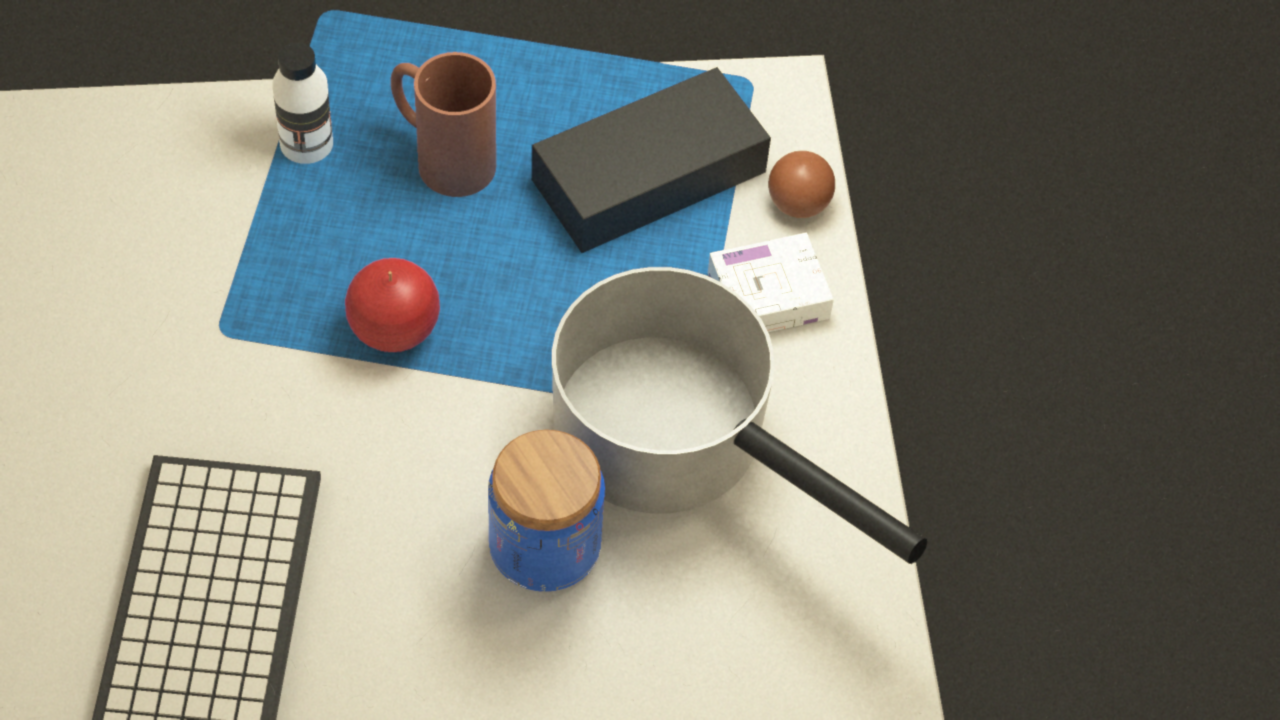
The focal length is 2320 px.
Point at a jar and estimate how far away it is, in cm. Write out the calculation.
Location: (545, 510)
Opposite edges: (546, 430), (546, 591)
Span in pixels = 591 - 430 = 161 px
Physical span ~ 12.7 cm
Depth = focal length * physical span / span in pixels = 2320 * 12.7 / 161 = 183.0 cm
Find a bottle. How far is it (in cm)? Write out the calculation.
Location: (302, 105)
Opposite edges: (275, 105), (328, 100)
Span in pixels = sqrt((328 - 275)**2 + (105 - 100)**2) = 53 px
Physical span ~ 4.3 cm
Depth = focal length * physical span / span in pixels = 2320 * 4.3 / 53 = 188.2 cm
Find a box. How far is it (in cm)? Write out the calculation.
Location: (776, 280)
Opposite edges: (761, 242), (780, 329)
Span in pixels = sqrt((780 - 761)**2 + (329 - 242)**2) = 89 px
Physical span ~ 7.6 cm
Depth = focal length * physical span / span in pixels = 2320 * 7.6 / 89 = 198.1 cm
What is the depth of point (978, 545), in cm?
252.2
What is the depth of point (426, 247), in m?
1.926
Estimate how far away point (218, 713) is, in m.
1.673
